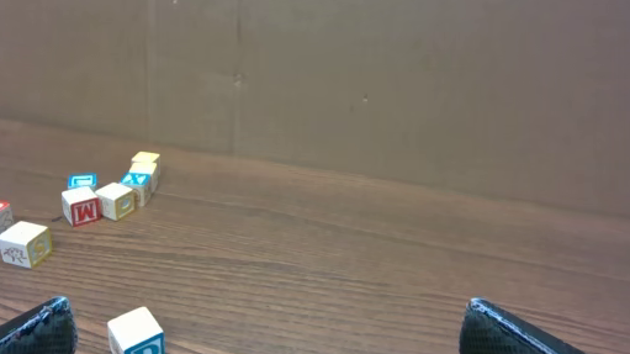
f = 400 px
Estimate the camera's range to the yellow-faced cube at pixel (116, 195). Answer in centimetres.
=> About 44.4 centimetres.
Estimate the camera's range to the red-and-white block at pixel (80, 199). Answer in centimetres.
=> About 43.1 centimetres.
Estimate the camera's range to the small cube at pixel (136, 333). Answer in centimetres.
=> About 27.8 centimetres.
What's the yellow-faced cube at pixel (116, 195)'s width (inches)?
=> About 1.5 inches.
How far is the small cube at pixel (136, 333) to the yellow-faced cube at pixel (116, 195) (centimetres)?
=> About 20.3 centimetres.
